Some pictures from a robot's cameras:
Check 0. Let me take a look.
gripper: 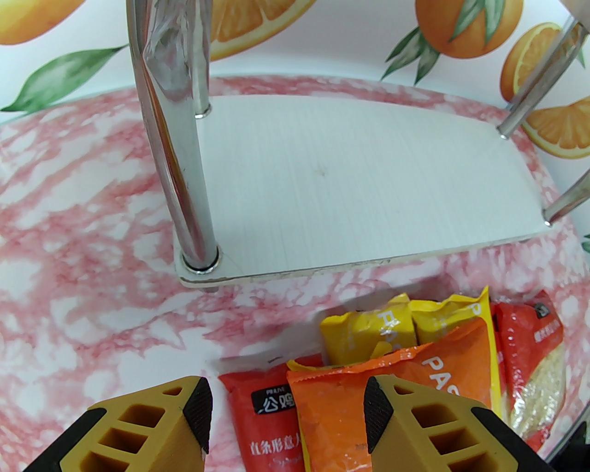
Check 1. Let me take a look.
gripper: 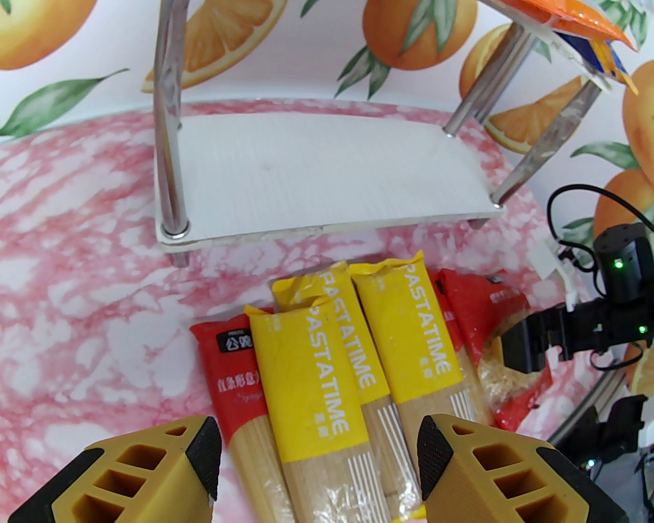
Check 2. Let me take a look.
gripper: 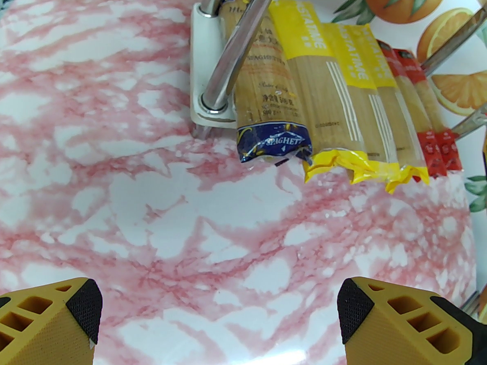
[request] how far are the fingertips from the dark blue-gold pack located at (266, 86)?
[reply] 20.3 cm.
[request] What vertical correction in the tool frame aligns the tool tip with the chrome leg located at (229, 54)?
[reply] Up 6.5 cm.
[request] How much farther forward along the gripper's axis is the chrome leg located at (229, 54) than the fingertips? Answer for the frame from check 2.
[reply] 15.9 cm.
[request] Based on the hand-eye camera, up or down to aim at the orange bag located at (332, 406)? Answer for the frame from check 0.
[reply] Down.
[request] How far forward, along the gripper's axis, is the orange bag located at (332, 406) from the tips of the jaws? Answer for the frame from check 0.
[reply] 4.8 cm.
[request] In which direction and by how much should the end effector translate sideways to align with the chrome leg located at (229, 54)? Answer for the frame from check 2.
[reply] Right 2.1 cm.
